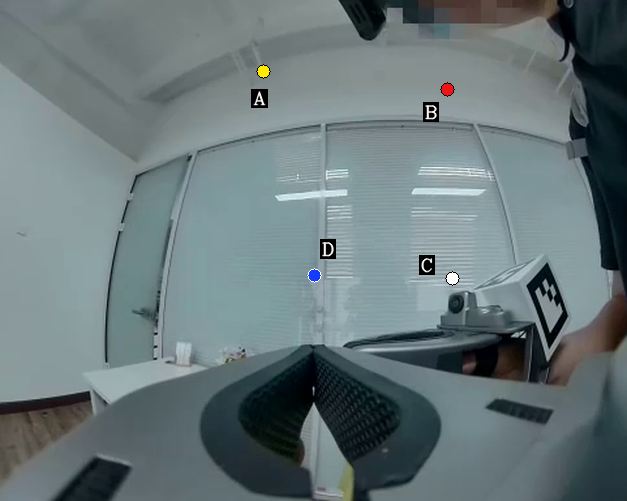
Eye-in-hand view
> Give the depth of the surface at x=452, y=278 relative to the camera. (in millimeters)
850 millimeters.
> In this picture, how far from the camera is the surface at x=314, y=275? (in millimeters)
1012 millimeters.
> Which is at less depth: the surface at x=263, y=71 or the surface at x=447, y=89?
The surface at x=447, y=89.
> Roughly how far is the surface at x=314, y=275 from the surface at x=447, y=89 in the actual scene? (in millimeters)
1737 millimeters.
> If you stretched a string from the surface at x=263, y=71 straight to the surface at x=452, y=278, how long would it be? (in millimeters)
2417 millimeters.
